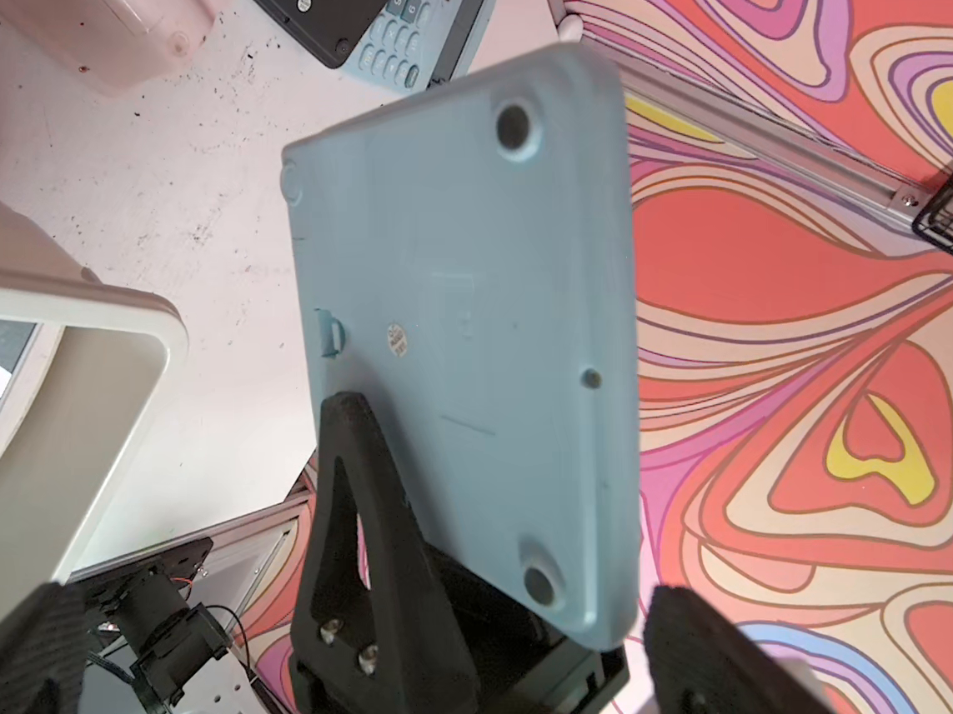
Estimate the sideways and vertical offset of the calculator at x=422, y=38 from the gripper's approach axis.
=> right 2 cm; up 6 cm
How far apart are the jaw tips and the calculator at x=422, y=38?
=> roughly 44 cm
